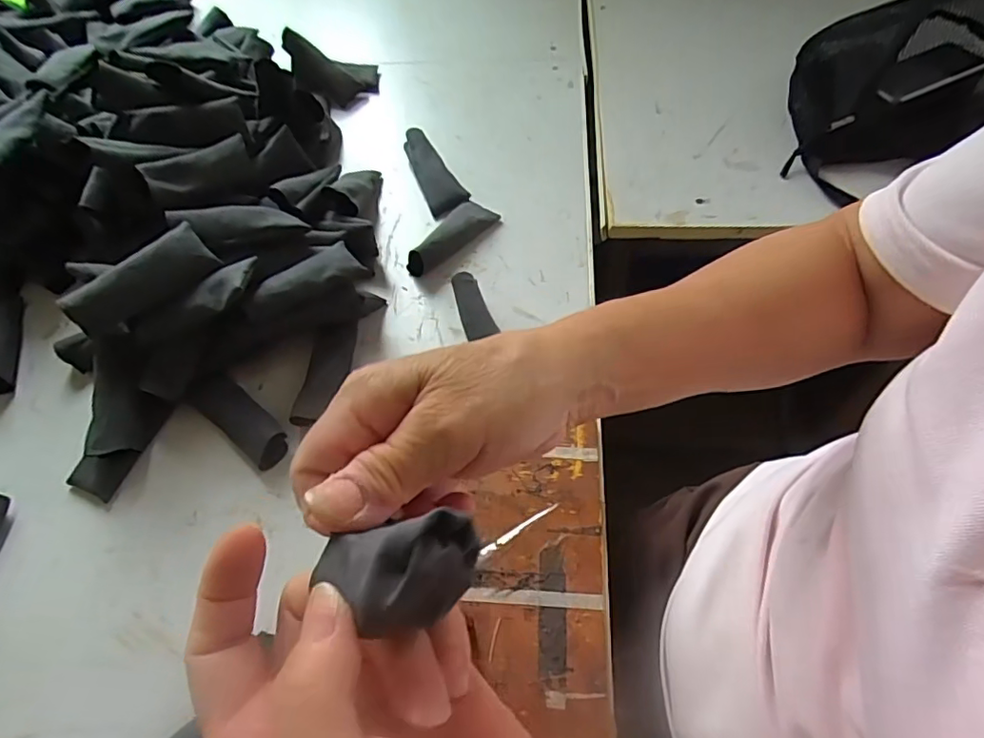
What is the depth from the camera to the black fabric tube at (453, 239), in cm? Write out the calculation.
Edge pixels: (409, 273), (494, 212)
Real size across the line of sight ≈ 10.2 cm
Size in pixels = sqrt((494 - 409)^2 + (273 - 212)^2) = 105 px
Focal length ≈ 550 px
Distance = focal length * real size / size in pixels = 550 * 10.2 / 105 = 53.4 cm
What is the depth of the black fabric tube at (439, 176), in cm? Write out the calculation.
Edge pixels: (406, 130), (461, 203)
Real size across the line of sight ≈ 9.7 cm
Size in pixels = sqrt((461 - 406)^2 + (203 - 130)^2) = 91 px
Distance = focal length * real size / size in pixels = 550 * 9.7 / 91 = 58.6 cm
